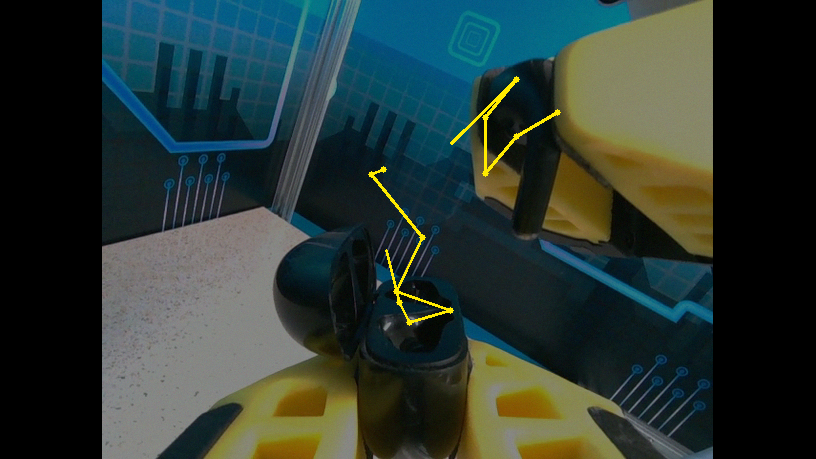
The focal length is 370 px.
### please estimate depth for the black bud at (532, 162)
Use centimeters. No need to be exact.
I'd say 7 cm.

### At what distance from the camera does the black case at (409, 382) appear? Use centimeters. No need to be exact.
The black case at (409, 382) sits about 6 cm away.

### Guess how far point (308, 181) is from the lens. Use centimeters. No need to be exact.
About 85 cm.

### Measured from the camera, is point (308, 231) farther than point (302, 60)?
yes

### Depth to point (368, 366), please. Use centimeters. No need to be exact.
It's roughly 6 cm from the lens.

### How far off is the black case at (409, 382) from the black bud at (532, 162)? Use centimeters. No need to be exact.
Around 4 cm, point to point.

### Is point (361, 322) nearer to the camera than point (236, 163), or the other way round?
Point (361, 322) is the nearer one.

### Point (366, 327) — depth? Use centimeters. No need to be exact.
7 cm from the camera.

